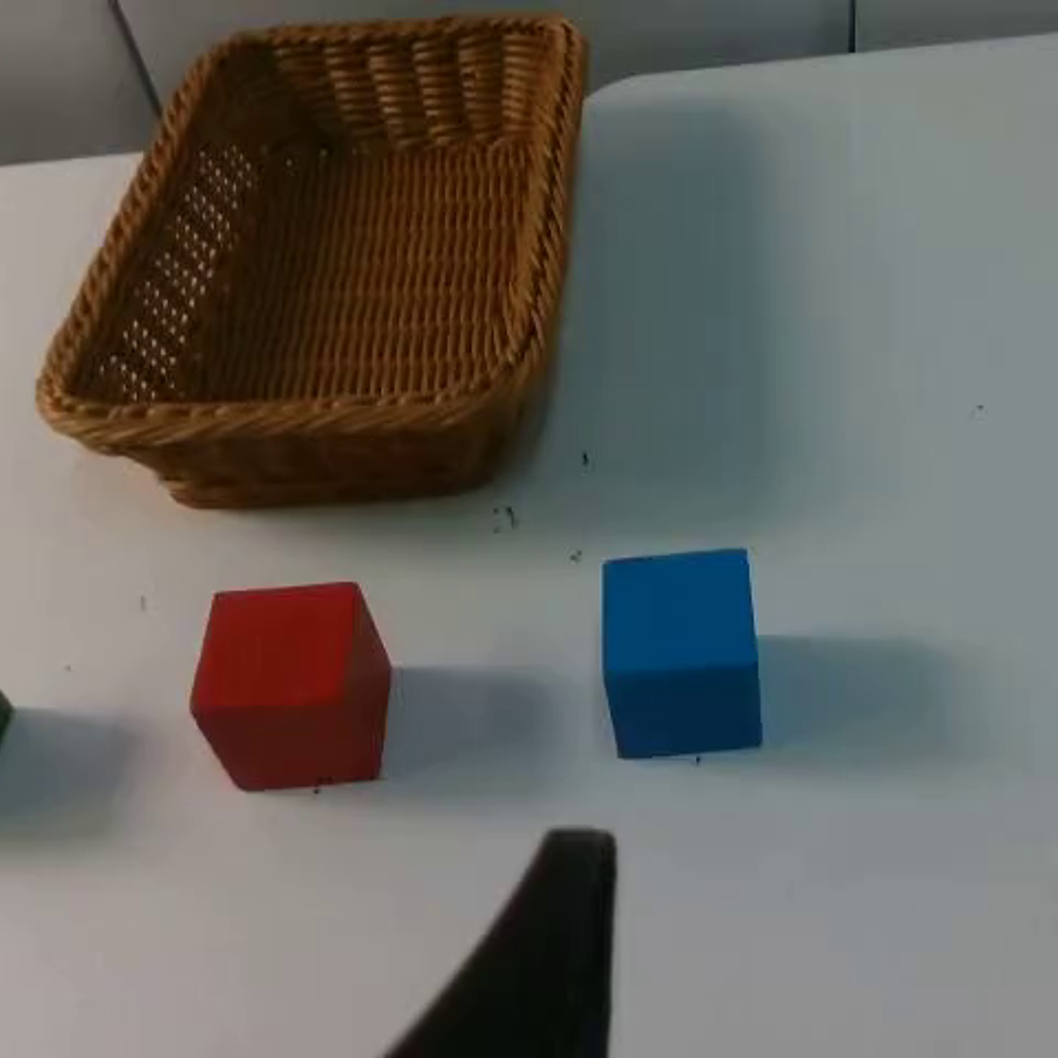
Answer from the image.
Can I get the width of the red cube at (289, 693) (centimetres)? 7.1 cm
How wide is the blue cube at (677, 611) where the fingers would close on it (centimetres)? 4.9 cm
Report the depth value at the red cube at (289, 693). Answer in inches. 17.0 in
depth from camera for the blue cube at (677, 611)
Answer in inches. 17.4 in
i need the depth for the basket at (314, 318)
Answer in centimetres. 63.3 cm
